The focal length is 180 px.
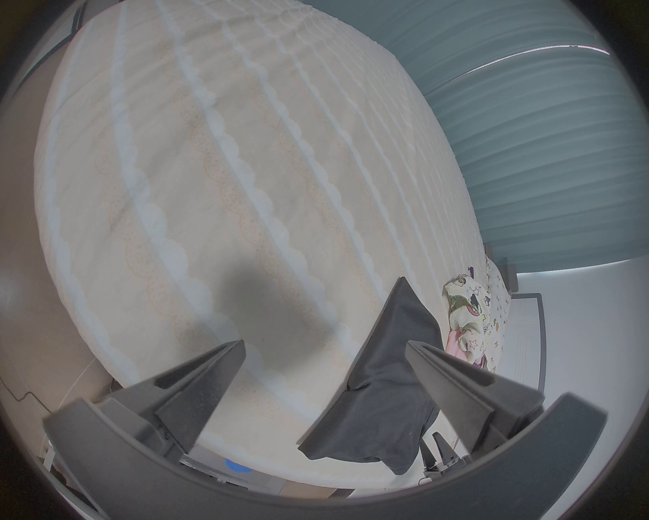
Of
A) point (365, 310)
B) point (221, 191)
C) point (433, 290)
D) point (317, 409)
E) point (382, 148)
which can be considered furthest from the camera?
point (433, 290)

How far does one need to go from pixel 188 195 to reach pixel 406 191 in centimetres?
31.5

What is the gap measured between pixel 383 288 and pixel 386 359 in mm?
85

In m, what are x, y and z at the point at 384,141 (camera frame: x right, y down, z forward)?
(0.110, -0.210, 0.266)

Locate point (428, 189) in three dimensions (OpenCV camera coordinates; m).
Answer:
(0.251, -0.167, 0.360)

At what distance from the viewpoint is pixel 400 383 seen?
18.1cm

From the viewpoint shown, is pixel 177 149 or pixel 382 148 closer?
pixel 177 149

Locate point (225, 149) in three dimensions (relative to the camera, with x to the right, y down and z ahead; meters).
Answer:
(-0.078, -0.089, 0.117)

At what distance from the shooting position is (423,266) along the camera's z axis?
29.1 cm

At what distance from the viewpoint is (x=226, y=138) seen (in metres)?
0.117

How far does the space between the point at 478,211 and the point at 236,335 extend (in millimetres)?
1773

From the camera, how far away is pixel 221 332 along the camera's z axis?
4.10 inches

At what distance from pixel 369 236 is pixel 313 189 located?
87 millimetres

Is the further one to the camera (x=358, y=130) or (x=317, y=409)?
(x=358, y=130)

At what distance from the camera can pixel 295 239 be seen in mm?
148

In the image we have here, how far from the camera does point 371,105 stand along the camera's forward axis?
26.6 centimetres

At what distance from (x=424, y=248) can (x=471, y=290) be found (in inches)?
8.52

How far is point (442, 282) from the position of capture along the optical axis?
1.142 ft

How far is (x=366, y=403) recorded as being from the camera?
0.147 metres

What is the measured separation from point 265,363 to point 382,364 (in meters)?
0.126

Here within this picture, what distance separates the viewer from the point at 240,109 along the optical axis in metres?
0.124

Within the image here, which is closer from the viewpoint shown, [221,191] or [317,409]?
[221,191]

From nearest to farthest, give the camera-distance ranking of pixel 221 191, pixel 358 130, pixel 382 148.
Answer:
pixel 221 191
pixel 358 130
pixel 382 148
